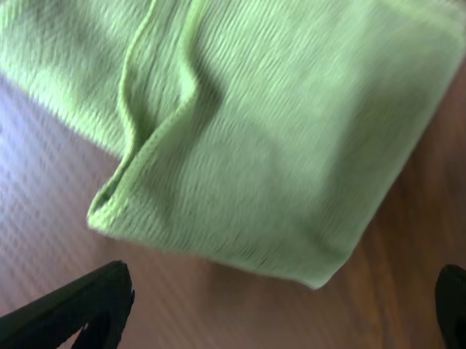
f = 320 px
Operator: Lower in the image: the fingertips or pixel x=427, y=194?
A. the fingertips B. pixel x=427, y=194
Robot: A
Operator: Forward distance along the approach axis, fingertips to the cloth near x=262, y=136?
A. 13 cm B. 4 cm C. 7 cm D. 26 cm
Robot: C
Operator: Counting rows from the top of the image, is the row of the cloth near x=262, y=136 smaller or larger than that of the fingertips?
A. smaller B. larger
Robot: A
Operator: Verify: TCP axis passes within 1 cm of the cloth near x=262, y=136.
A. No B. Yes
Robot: A
